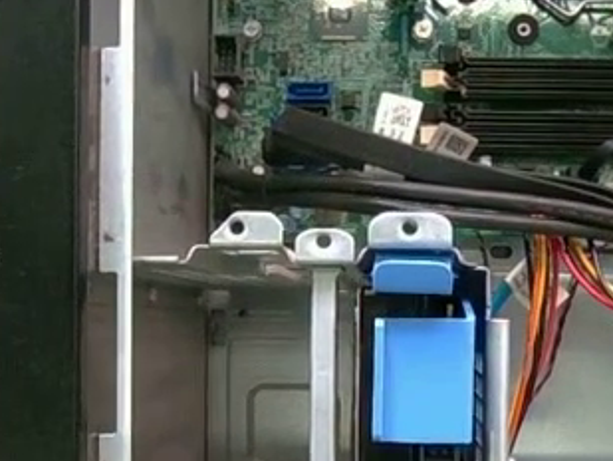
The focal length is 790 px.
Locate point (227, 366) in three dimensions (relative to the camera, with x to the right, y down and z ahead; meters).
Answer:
(-0.032, 0.055, 0.317)

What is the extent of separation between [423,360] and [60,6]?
0.319 feet

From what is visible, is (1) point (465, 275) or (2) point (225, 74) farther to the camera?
(2) point (225, 74)

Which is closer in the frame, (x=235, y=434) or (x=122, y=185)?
(x=122, y=185)

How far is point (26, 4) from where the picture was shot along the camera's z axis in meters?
0.160

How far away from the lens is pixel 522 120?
0.977 feet

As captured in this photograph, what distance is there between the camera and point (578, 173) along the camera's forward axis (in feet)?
0.926

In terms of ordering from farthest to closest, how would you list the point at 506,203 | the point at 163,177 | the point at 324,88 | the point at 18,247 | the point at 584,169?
the point at 324,88 → the point at 584,169 → the point at 163,177 → the point at 506,203 → the point at 18,247

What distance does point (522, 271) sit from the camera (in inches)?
9.92

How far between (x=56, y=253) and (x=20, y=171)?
0.017 metres

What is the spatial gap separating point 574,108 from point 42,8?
20.4 cm

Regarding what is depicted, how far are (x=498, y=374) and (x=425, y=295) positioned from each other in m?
0.024

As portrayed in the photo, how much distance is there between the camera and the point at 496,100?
299mm

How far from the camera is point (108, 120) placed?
0.536ft

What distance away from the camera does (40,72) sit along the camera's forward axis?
0.159 meters

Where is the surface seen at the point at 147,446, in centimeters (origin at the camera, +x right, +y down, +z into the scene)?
(-4.7, 6.4, 23.2)

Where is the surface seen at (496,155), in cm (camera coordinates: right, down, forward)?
(7.3, -2.8, 29.8)

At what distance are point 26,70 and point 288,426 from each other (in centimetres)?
19.3

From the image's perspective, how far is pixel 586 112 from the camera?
294mm

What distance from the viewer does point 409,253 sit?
164 mm

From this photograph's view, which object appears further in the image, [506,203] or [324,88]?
[324,88]

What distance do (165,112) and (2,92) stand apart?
103 millimetres

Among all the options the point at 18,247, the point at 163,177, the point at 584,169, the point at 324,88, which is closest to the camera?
the point at 18,247
